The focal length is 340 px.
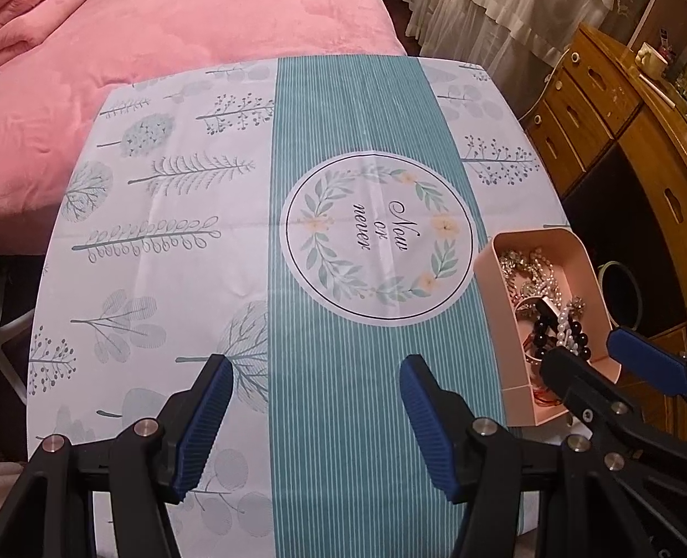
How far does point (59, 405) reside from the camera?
0.792ft

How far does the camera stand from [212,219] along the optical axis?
334 millimetres

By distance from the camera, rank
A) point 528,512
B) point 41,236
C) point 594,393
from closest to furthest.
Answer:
point 594,393 → point 528,512 → point 41,236

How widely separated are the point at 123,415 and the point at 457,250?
369 millimetres

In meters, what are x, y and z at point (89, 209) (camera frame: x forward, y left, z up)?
(0.330, 0.312, 0.084)

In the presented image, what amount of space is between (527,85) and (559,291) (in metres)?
1.064

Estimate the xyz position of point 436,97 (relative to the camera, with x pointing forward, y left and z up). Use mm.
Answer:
(440, -141, 264)

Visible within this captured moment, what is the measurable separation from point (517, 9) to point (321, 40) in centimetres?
73.9

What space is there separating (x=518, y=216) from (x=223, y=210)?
33.8 centimetres

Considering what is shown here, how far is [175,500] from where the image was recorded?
0.058 metres

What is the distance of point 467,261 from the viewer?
339mm

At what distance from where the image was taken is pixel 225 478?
0.795 feet

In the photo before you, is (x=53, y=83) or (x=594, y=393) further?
(x=53, y=83)

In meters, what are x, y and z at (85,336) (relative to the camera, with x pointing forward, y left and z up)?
(0.273, 0.262, -0.062)

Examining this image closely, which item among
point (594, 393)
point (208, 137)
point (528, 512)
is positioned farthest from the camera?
point (208, 137)

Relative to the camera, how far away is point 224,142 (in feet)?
1.235

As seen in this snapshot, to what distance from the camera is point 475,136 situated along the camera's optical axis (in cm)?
41.4

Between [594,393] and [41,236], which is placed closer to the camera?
[594,393]

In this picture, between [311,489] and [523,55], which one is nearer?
[311,489]

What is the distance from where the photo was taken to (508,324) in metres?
0.275

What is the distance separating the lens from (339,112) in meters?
0.408

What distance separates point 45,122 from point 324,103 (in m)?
0.774

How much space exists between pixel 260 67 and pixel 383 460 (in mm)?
538
